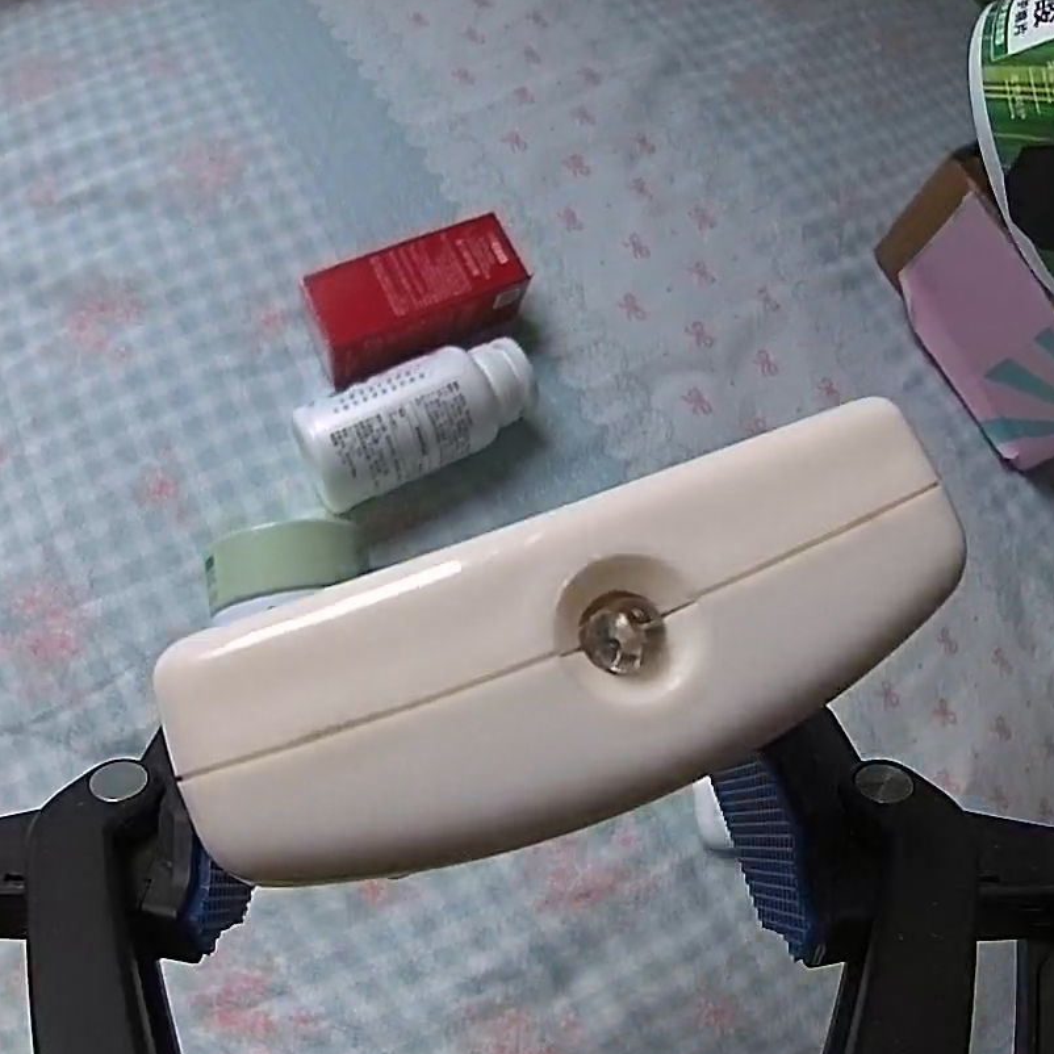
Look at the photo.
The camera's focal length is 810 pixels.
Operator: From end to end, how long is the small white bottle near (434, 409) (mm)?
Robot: 108 mm.
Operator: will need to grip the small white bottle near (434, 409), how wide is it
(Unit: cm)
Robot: 4.6 cm.
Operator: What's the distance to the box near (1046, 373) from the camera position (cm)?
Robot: 36.7 cm.
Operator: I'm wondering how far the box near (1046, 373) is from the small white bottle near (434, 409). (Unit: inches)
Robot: 12.7 in.
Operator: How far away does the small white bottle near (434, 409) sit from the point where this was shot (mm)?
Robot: 344 mm.
